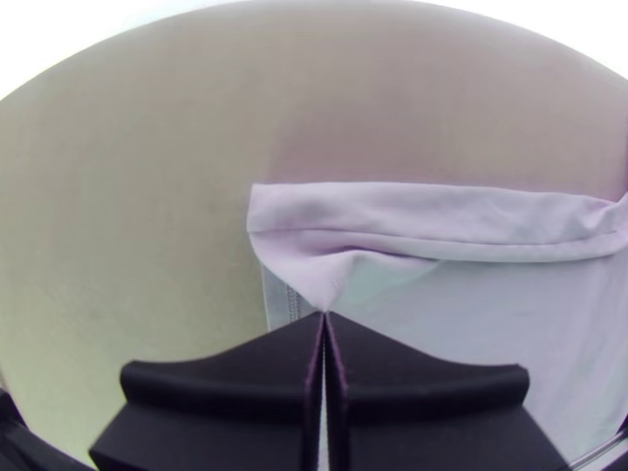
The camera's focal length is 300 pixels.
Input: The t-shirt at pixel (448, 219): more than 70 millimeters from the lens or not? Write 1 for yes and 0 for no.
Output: 1
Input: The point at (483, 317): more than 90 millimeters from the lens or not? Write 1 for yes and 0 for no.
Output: 1
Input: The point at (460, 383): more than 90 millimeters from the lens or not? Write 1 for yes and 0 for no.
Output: 0
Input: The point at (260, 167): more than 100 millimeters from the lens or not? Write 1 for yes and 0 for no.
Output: 1
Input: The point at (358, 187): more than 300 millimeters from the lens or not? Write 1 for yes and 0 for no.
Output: 0
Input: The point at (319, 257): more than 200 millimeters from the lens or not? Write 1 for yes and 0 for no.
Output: 0
